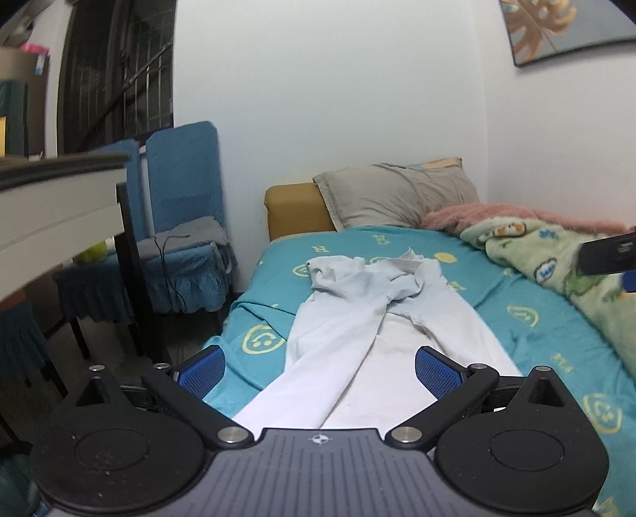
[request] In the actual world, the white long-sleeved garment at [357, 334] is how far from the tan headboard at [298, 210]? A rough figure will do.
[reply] About 816 millimetres.
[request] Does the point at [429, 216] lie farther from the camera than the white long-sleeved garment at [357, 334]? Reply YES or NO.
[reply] YES.
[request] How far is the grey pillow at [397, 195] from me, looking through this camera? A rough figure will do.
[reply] About 1075 millimetres.
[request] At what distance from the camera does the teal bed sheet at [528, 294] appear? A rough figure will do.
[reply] About 564 millimetres.
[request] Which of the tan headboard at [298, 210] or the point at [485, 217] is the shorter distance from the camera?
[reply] The point at [485, 217].
